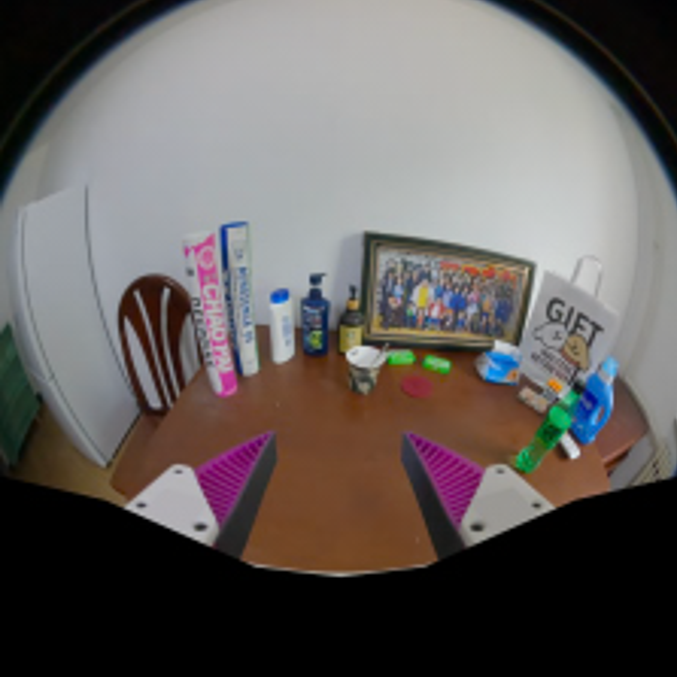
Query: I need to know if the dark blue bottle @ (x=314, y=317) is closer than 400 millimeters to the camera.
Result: no
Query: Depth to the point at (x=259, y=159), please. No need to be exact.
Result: roughly 660 millimeters
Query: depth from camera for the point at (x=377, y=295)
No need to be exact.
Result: roughly 805 millimeters
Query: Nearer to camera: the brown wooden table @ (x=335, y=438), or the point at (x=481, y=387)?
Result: the brown wooden table @ (x=335, y=438)
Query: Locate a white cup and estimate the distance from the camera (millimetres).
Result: (x=365, y=368), 611 millimeters
